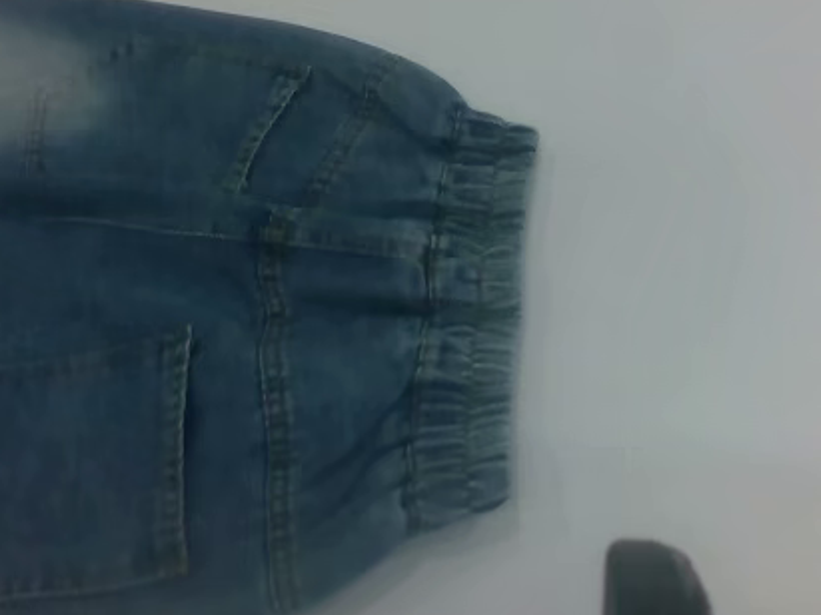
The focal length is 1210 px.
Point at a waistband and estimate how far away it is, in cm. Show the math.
Position in the image: (462, 328)
Endpoints: (431, 318), (520, 326)
Apparent span = √((520 − 431)² + (326 − 318)²) = 89 px
Actual span ≈ 4.0 cm
Distance = focal length × actual span ÷ apparent span = 1210 × 4.0 ÷ 89 = 54.4 cm
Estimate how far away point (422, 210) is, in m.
0.58
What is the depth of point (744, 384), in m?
0.53
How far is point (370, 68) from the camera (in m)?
0.64
